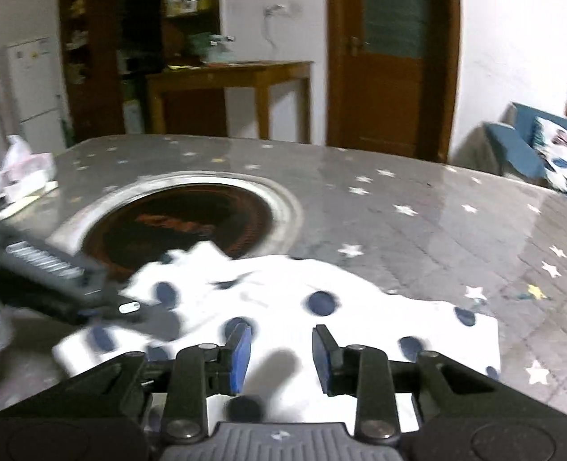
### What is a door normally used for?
Entering or leaving a room

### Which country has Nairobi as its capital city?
Nairobi is the capital of Kenya.

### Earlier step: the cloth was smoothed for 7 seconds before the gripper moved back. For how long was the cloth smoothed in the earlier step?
It was smoothed for 7 seconds.

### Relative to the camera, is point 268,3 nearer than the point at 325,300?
No.

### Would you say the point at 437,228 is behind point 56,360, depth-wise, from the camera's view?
Yes.

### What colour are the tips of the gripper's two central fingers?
The tips of the two central fingers are blue.

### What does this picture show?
A gripper is held over a white cloth with dark dots on a grey, star-patterned surface, with a round brown object, a wooden table and a door behind it.

